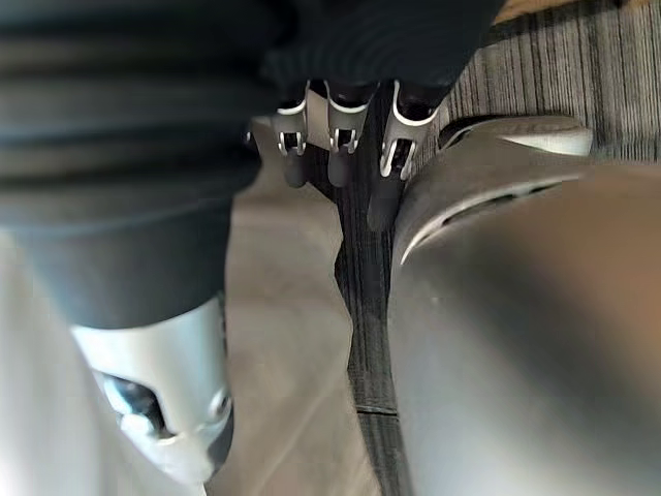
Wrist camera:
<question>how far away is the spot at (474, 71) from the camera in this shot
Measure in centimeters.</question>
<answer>50.2 cm.</answer>
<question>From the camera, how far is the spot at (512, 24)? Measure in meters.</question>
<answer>0.471 m.</answer>
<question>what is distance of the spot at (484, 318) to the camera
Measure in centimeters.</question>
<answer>7.5 cm.</answer>
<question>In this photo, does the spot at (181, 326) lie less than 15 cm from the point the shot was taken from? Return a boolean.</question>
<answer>True</answer>
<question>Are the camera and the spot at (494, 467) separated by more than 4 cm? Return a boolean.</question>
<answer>True</answer>
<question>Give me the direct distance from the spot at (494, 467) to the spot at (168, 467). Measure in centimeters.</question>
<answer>7.9 cm.</answer>
